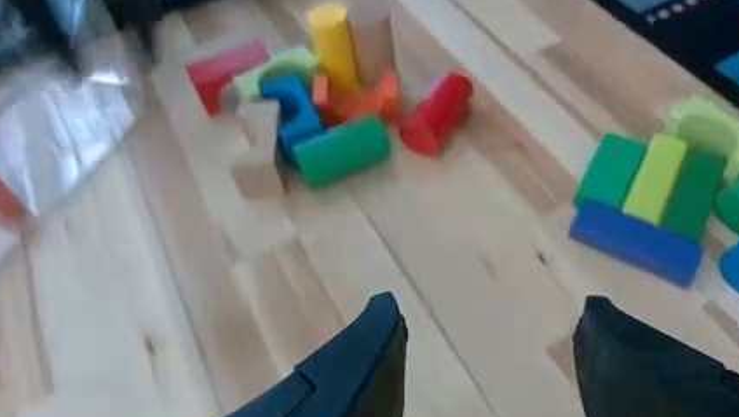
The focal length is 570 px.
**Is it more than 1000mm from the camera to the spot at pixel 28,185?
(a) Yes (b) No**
b

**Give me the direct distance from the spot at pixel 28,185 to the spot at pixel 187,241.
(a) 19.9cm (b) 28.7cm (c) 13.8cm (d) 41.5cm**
c

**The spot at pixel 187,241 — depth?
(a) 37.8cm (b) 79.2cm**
a

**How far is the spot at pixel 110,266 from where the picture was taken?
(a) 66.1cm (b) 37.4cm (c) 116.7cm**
b

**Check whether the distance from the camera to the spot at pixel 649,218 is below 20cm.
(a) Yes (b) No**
b

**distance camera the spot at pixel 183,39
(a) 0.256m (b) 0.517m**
b

